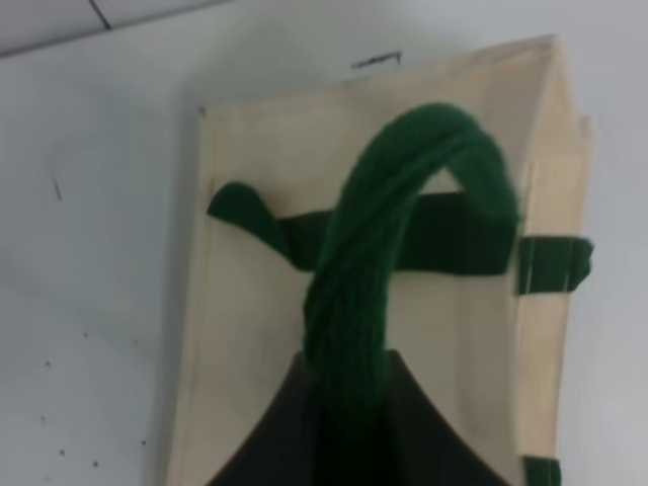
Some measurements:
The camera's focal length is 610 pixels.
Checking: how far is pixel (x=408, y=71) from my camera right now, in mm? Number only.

443

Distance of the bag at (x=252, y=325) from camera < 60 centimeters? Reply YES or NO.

YES

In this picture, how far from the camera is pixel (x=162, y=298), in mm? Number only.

430

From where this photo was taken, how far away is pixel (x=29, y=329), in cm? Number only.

43.0

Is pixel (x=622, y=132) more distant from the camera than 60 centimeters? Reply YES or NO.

NO

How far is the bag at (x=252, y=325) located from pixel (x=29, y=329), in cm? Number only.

15.4

